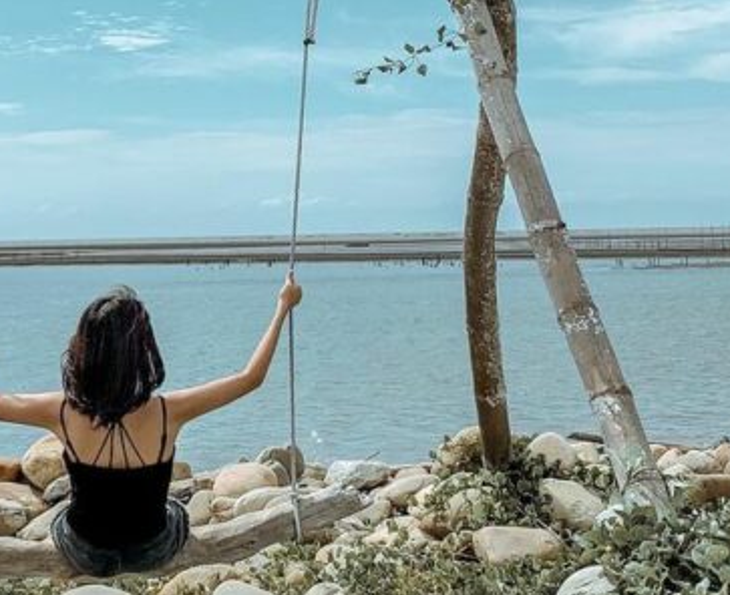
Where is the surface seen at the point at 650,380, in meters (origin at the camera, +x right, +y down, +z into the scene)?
(3.76, 1.09, 17.87)

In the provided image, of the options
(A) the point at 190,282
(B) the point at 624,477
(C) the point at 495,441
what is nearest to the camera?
(B) the point at 624,477

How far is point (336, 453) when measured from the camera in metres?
12.8

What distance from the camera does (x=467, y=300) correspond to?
24.5ft

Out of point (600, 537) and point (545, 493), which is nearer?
point (600, 537)

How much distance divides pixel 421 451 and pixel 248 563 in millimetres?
5327

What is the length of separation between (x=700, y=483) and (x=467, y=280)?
238 centimetres

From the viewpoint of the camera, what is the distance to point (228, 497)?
371 inches

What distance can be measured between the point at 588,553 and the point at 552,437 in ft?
16.6

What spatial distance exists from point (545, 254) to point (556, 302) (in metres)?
0.21

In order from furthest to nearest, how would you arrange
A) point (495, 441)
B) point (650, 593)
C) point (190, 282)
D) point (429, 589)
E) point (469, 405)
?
1. point (190, 282)
2. point (469, 405)
3. point (495, 441)
4. point (429, 589)
5. point (650, 593)

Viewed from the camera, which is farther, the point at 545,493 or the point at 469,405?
the point at 469,405

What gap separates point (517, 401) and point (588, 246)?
171 feet

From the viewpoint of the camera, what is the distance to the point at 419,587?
6.49m

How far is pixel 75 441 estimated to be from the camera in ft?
17.2

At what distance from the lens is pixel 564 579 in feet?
13.6

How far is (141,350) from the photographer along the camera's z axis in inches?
207

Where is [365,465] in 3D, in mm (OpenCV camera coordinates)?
(-18, 1331, 10390)

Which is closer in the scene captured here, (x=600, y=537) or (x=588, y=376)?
(x=600, y=537)

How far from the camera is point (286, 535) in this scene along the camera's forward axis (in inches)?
221

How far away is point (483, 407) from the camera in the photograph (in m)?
7.70

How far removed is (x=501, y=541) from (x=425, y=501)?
0.99m

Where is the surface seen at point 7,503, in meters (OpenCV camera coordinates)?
(-2.50, 1.45, 8.80)
